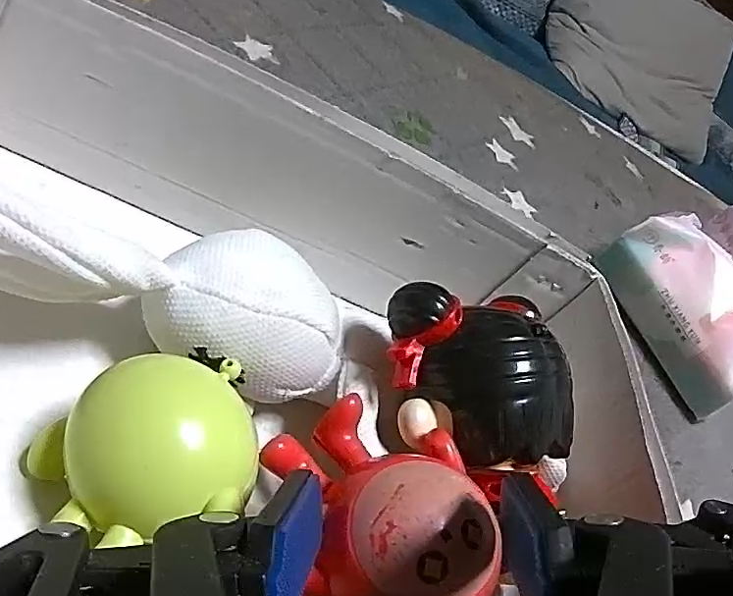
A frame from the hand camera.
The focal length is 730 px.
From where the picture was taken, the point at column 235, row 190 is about 251 millimeters away.
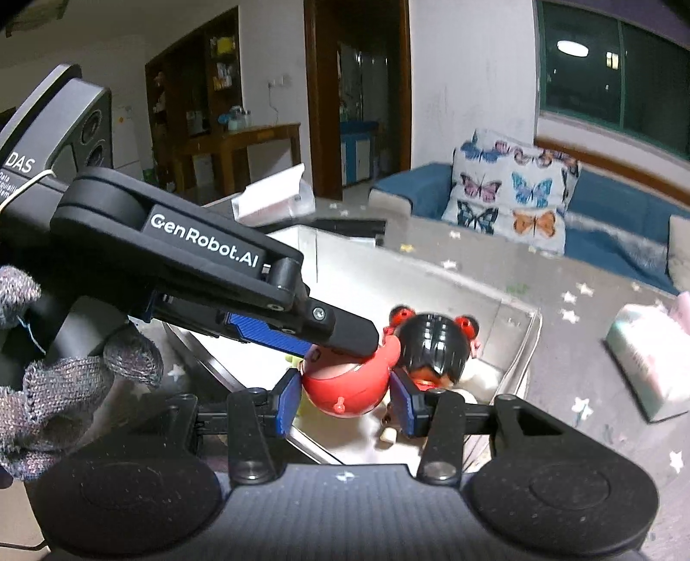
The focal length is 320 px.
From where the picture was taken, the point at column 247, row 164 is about 2774 millimeters away.
